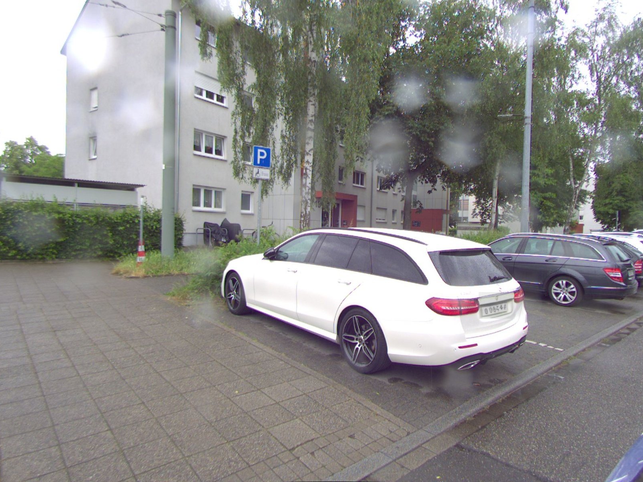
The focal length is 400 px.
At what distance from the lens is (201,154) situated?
19.8 metres

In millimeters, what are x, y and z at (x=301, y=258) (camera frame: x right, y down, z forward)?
(-262, 220, 5247)

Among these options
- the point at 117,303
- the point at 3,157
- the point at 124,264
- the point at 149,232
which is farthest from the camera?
the point at 3,157

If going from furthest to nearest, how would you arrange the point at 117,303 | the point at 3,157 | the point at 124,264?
the point at 3,157, the point at 124,264, the point at 117,303

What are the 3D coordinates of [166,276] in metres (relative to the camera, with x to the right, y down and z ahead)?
(-3.64, 0.81, 9.54)

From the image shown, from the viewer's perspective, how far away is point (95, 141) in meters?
23.2

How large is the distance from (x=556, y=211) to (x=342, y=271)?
51.7m

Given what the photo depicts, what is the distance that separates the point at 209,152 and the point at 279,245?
18299 mm

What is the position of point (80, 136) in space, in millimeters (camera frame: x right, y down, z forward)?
(-13904, -5851, 23543)

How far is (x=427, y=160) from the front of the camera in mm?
22951

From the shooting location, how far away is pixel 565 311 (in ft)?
24.4

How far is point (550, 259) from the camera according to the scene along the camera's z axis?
8417 mm

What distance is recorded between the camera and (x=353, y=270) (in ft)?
14.8

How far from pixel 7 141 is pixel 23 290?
253ft

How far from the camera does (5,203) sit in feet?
38.8

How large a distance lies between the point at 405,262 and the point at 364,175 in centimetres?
2935

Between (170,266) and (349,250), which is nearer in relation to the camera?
(349,250)

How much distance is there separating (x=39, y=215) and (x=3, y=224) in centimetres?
83

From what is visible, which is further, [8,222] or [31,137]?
[31,137]

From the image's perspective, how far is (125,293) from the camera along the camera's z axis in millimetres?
7400

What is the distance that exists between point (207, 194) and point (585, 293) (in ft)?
57.2

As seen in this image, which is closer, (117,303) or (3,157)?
(117,303)

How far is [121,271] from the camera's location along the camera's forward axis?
31.8 ft
